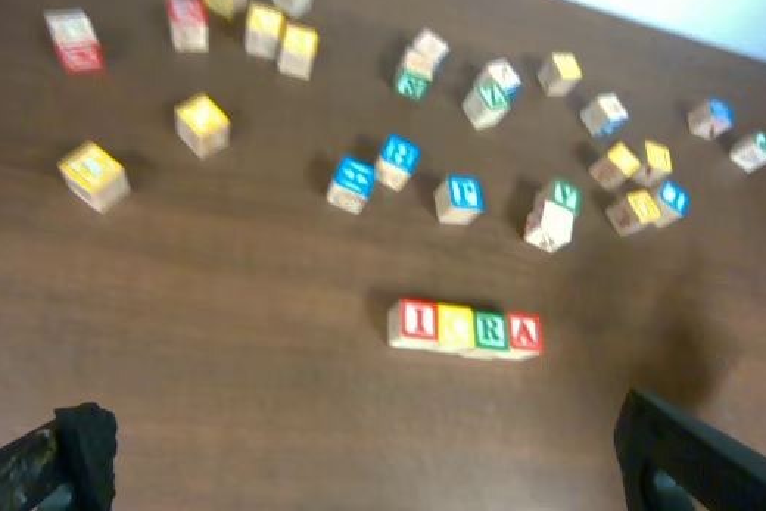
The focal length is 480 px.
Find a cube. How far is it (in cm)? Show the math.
Location: (93, 174)
Opposite edges: (76, 194), (113, 158)
Apparent size = √((113 - 76)² + (194 - 158)²) = 52 px
Physical size ≈ 3.7 cm
Depth = focal length · physical size / apparent size = 480 · 3.7 / 52 = 34.2 cm
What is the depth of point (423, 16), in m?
0.552
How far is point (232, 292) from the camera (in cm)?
36.6
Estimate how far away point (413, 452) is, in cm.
35.4
